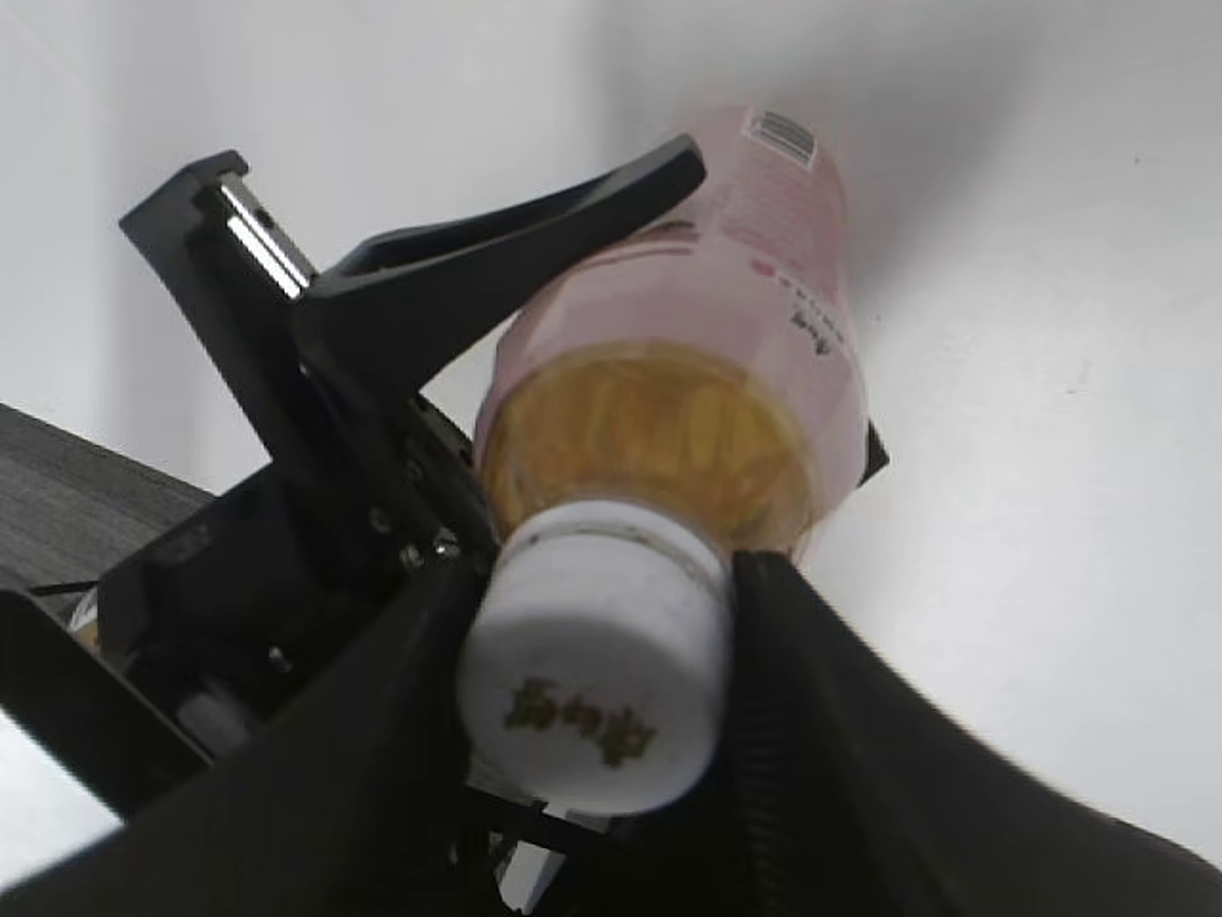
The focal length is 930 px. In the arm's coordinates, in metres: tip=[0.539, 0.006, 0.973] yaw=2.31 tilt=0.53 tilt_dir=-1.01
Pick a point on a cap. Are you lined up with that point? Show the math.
Cap: at (602, 660)
Going straight down, the gripper lands at: (919, 321)
Gap right in the image ≈ 0.014 m (measured in the arm's xy plane; from this camera angle, the point appears left of the landing spot)
Gap up in the image ≈ 0.013 m (measured in the arm's xy plane; from this camera angle, the point appears below the landing spot)
Image right, in the arm's axes = (cos(yaw), sin(yaw)) = (cos(2.31), sin(2.31)) = (-0.674, 0.739)
Image up, in the arm's axes = (-sin(yaw), cos(yaw)) = (-0.739, -0.674)
Move = gap right × image right + gap up × image up = 0.014 × (-0.674, 0.739) + 0.013 × (-0.739, -0.674) = (-0.019, 0.002) m
Goal = tip + move = (0.539, 0.006) + (-0.019, 0.002) = (0.520, 0.008) m
Length of the move = √((-0.019)² + 0.002²) = 0.019 m
Lined up (within 0.02 m)? 0.019 < 0.02, so yes
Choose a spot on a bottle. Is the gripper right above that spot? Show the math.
Bottle: at (678, 409)
Going straight down, the gripper lands at: (919, 321)
Gap right in the image ≈ 0.006 m (measured in the arm's xy plane; from this camera angle, the point appears left of the landing spot)
Gap up in the image ≈ 0.028 m (measured in the arm's xy plane; from this camera angle, the point appears below the landing spot)
Image right, in the arm's axes = (cos(yaw), sin(yaw)) = (cos(2.31), sin(2.31)) = (-0.674, 0.739)
Image up, in the arm's axes = (-sin(yaw), cos(yaw)) = (-0.739, -0.674)
Move = gap right × image right + gap up × image up = 0.006 × (-0.674, 0.739) + 0.028 × (-0.739, -0.674) = (-0.025, -0.014) m
Goal = tip + move = (0.539, 0.006) + (-0.025, -0.014) = (0.514, -0.008) m
Length of the move = √((-0.025)² + (-0.014)²) = 0.029 m
Lined up (within 0.02 m)? 0.029 ≥ 0.02, so no
